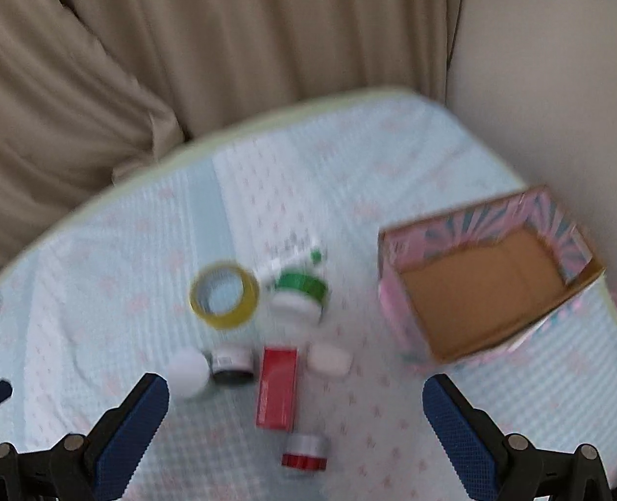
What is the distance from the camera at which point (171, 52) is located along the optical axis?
0.549m

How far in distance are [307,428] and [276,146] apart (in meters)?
0.546

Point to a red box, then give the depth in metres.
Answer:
(277, 388), 0.320 metres

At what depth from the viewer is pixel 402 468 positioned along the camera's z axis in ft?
0.867

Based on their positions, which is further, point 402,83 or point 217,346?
point 402,83

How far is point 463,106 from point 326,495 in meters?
1.011

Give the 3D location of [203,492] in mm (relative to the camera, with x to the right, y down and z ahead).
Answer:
(-131, 301, 268)

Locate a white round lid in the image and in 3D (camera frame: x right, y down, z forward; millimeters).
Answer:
(189,373), at (-165, 168, 366)

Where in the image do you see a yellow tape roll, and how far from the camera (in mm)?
[224, 295], 437 mm

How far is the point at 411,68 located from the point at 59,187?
1146 millimetres

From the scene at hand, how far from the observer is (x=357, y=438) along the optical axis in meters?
0.295

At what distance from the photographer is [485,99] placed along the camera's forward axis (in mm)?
664

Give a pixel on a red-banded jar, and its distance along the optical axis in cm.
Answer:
(305, 452), 27.1 cm

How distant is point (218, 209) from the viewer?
0.545 meters

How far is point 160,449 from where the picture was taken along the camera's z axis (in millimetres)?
305

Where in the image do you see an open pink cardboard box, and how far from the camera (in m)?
(485,275), 0.383 m

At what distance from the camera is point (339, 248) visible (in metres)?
0.455

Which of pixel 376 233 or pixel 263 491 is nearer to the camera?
pixel 263 491

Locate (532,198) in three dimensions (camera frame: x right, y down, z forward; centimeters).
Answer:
(34.4, -9.4, 36.2)

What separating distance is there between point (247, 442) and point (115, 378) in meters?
0.250

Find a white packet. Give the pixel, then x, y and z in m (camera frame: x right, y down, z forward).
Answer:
[289,250], at (-0.027, 0.000, 0.425)

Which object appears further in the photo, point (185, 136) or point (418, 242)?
point (185, 136)

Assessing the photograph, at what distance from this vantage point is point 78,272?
0.526 m
